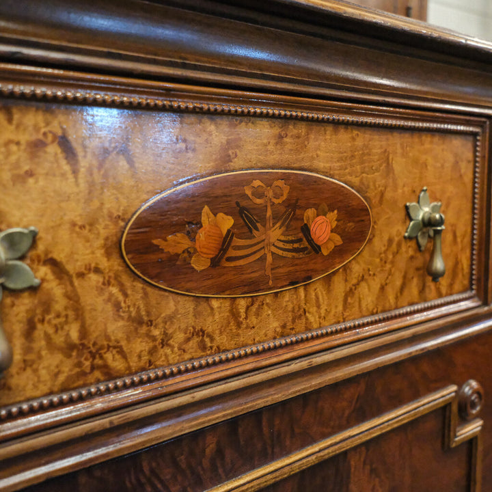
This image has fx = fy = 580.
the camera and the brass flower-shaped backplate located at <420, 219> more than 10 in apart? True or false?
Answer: True
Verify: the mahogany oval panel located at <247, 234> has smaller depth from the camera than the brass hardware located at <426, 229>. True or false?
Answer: True
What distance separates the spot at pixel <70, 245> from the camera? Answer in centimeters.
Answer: 32.2 cm, roughly.
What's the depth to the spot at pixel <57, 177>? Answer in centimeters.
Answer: Its depth is about 31.7 cm.
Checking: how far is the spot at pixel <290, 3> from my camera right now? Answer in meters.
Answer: About 0.343 m from the camera.
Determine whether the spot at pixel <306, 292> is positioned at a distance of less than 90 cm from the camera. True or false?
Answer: True
